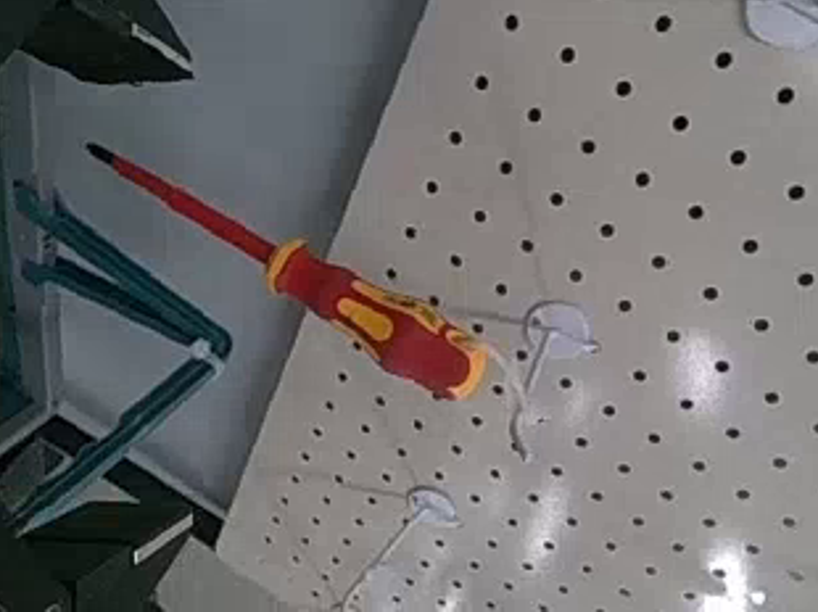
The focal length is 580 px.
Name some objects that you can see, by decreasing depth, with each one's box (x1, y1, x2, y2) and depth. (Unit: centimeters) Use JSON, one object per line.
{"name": "white pegboard hook", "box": [335, 485, 462, 612], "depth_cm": 39.4}
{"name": "white pegboard hook", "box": [491, 301, 599, 462], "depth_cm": 30.5}
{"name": "red yellow screwdriver", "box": [87, 142, 488, 401], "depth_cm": 22.9}

